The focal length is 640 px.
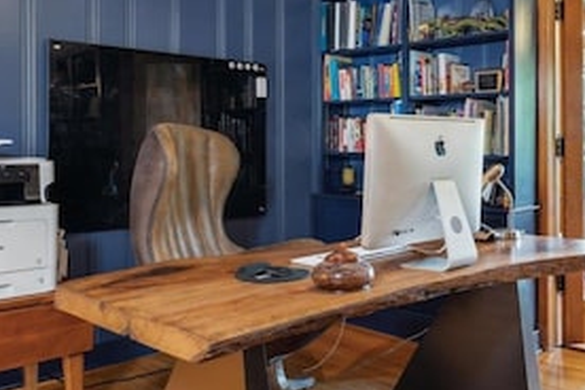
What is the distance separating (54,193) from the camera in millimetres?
3313

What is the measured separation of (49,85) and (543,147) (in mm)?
2475

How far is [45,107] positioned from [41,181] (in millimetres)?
729

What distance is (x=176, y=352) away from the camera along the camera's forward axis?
1.42 m

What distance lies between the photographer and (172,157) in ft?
8.93

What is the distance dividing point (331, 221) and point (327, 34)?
123 centimetres

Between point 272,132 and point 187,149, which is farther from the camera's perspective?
point 272,132

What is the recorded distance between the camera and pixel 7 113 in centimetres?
320

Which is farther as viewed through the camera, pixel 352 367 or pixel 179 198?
pixel 352 367

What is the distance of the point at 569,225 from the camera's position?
130 inches

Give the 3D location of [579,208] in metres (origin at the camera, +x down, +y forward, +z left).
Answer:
(0.08, 3.30, -1.57)

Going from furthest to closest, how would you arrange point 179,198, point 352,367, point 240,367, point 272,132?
point 272,132 > point 352,367 > point 179,198 > point 240,367

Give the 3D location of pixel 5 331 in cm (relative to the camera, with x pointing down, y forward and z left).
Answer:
(47, 257, 97)

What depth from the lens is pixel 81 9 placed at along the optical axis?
3.37 metres

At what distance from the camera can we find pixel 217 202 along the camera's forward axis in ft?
9.69

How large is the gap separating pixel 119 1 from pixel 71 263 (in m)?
1.33

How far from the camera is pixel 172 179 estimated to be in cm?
272

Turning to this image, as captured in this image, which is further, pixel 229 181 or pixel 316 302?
pixel 229 181

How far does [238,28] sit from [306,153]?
3.00ft

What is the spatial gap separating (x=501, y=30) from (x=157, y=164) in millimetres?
1898

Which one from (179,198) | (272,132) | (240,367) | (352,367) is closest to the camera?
(240,367)

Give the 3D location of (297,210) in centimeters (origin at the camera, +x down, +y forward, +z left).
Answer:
(9, 428, -6)

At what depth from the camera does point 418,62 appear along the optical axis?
12.2ft
